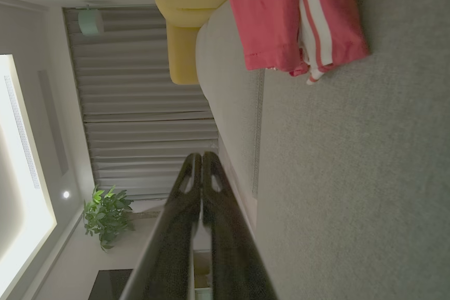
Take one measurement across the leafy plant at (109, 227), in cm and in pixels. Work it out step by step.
True size ≈ 70.4 cm
Opposite edges: (106, 194), (111, 247)
Size in pixels = √((111 − 106)² + (247 − 194)²) = 53 px
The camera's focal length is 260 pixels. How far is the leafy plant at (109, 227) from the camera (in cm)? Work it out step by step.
Distance from the camera = focal length × true size ÷ size in pixels = 260 × 70.4 ÷ 53 = 345.4 cm
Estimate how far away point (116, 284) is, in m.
2.675
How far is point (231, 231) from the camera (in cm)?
6.7
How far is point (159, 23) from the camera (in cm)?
338.4
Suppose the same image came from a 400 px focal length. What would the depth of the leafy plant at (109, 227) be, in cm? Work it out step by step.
Distance from the camera = focal length × true size ÷ size in pixels = 400 × 70.4 ÷ 53 = 531.3 cm
